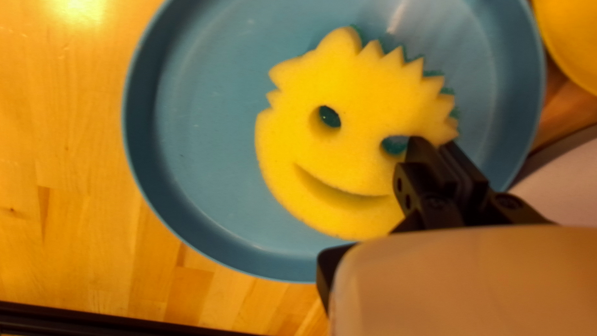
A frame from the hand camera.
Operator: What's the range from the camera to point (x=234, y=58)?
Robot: About 7.5 inches.
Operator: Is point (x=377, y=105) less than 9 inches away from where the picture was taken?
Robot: Yes.
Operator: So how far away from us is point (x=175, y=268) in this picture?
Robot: About 11.6 inches.
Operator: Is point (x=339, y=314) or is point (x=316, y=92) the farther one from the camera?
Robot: Point (x=316, y=92).
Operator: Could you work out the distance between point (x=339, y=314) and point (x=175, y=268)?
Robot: About 10.3 inches.
